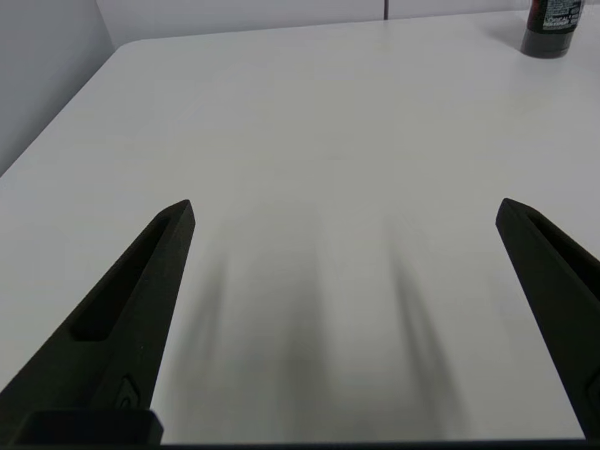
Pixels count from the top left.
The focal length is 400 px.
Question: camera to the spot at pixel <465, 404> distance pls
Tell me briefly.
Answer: The spot at pixel <465, 404> appears at a camera distance of 171 millimetres.

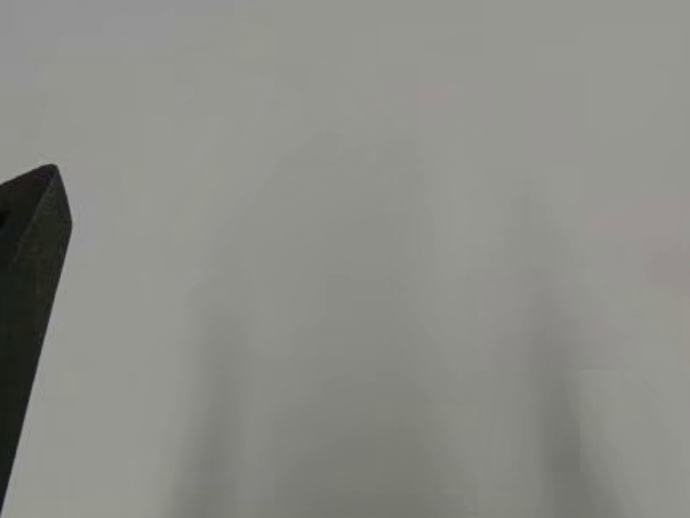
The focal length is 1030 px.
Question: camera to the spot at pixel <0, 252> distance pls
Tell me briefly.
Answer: The spot at pixel <0, 252> appears at a camera distance of 106 millimetres.

